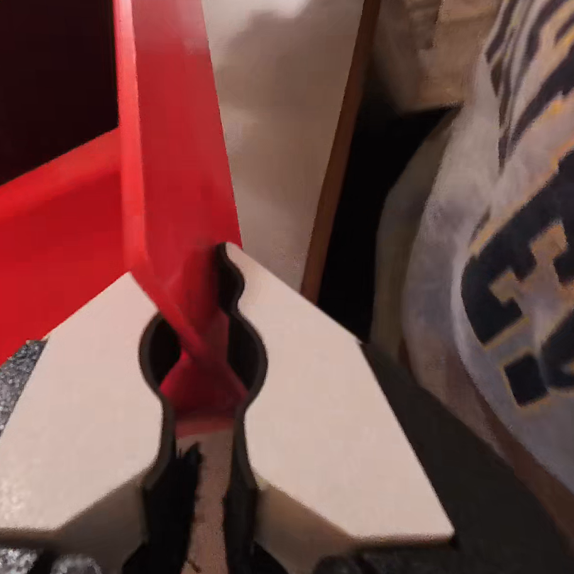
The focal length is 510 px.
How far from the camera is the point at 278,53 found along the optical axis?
0.412m

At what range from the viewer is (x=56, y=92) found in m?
0.204

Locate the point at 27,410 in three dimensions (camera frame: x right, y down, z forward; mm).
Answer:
(-42, 19, 74)

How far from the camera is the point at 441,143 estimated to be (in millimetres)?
433

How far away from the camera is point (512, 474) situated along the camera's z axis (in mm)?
77

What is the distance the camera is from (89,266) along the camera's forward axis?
21.0 cm

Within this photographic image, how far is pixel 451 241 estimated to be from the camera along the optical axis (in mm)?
326

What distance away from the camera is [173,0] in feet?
0.528

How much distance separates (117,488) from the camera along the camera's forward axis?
0.065 m

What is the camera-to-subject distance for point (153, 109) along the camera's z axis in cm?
11.3

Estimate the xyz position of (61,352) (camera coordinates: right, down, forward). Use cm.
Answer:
(-4.2, 1.2, 8.6)

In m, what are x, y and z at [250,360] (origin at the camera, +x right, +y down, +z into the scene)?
(-0.008, 0.015, 0.100)
